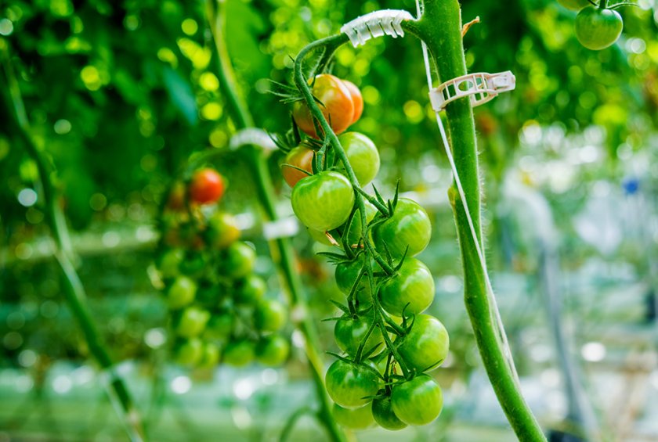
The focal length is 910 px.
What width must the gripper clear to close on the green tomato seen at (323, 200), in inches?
about 1.1 in

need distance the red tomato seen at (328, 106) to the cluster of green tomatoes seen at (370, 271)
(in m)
about 0.103 m

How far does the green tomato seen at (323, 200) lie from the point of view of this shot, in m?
about 0.388 m

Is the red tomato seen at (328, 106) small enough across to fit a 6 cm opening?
yes

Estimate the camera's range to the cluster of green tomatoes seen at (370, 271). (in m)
about 0.388 m

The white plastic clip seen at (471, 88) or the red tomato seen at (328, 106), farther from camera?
the red tomato

